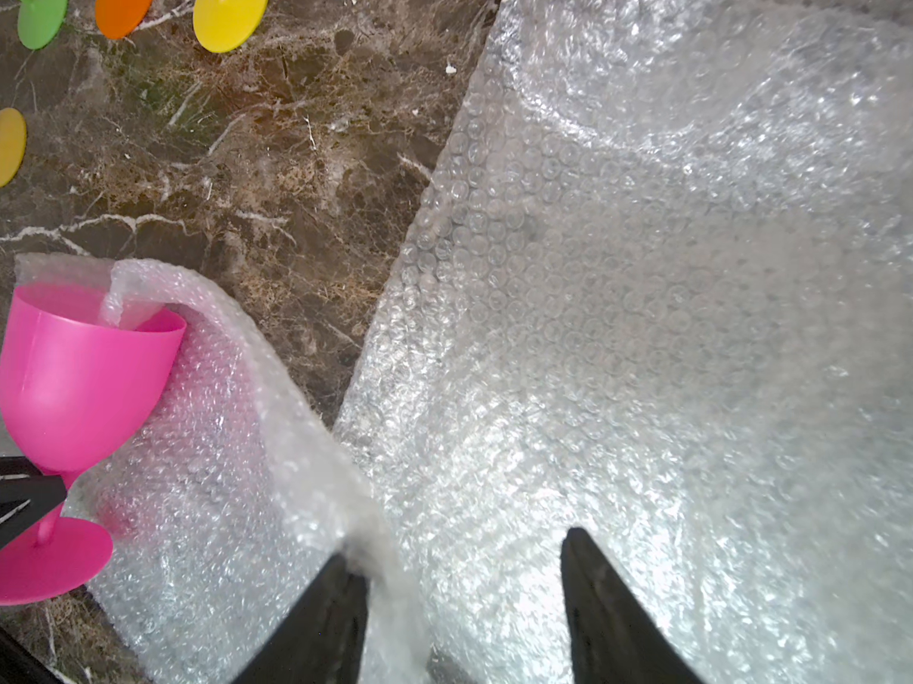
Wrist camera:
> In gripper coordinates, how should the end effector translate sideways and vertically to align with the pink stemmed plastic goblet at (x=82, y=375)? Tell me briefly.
Go 21.9 cm left and 3.9 cm down.
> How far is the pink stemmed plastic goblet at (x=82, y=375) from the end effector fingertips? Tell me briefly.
Looks like 25.7 cm.
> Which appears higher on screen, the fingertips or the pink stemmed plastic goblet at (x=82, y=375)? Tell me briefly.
In the picture, the pink stemmed plastic goblet at (x=82, y=375) appears higher than the fingertips.
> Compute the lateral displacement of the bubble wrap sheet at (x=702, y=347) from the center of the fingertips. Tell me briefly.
About 9.9 cm right.
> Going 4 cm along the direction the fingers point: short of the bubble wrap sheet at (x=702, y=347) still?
yep
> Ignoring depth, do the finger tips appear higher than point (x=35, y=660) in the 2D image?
Yep.
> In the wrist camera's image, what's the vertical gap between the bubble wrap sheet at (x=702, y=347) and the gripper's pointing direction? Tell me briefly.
Estimate: 0.4 cm up.
